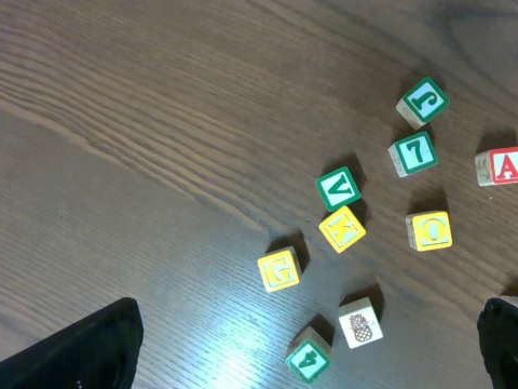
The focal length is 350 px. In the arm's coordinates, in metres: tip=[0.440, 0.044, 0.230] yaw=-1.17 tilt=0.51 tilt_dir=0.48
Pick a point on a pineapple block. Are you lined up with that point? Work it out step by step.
Pineapple block: pixel (358, 319)
Going straight down, the gripper lands at: (315, 243)
Gap right in the picture ≈ 0.037 m
Gap up in the picture ≈ -0.060 m
Picture right, in the arm's axes = (cos(yaw), sin(yaw)) = (cos(-1.17), sin(-1.17)) = (0.390, -0.921)
Picture up, in the arm's axes = (-sin(yaw), cos(yaw)) = (0.921, 0.390)
Move = gap right · picture right + gap up · picture up = 0.037 · (0.390, -0.921) + (-0.060) · (0.921, 0.390) = (-0.041, -0.057) m
Target = tip + move = (0.440, 0.044) + (-0.041, -0.057) = (0.399, -0.013) m
Distance to move = √((-0.041)² + (-0.057)²) = 0.070 m
Lined up (within 0.02 m)? 0.070 ≥ 0.02, so no
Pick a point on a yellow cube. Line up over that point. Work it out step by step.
Yellow cube: pixel (343, 231)
Going straight down, the gripper lands at: (315, 243)
Gap right in the picture ≈ 0.024 m
Gap up in the picture ≈ 0.013 m
Picture right, in the arm's axes = (cos(yaw), sin(yaw)) = (cos(-1.17), sin(-1.17)) = (0.390, -0.921)
Picture up, in the arm's axes = (-sin(yaw), cos(yaw)) = (0.921, 0.390)
Move = gap right · picture right + gap up · picture up = 0.024 · (0.390, -0.921) + 0.013 · (0.921, 0.390) = (0.021, -0.017) m
Target = tip + move = (0.440, 0.044) + (0.021, -0.017) = (0.461, 0.027) m
Distance to move = √(0.021² + (-0.017)²) = 0.027 m
Lined up already (within 0.02 m)? 0.027 ≥ 0.02, so no
